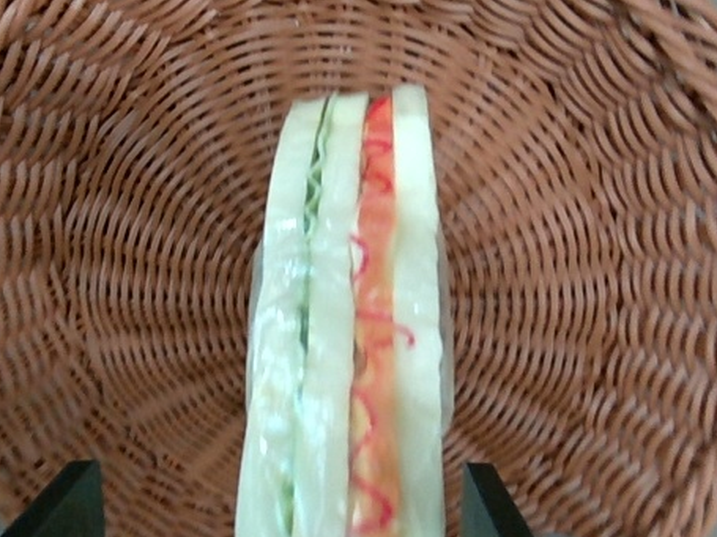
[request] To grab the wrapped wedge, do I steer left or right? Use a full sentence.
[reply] Relative to the end effector, the wrapped wedge falls on the right.
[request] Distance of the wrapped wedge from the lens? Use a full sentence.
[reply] The camera sees the wrapped wedge at a depth of 5.7 inches.
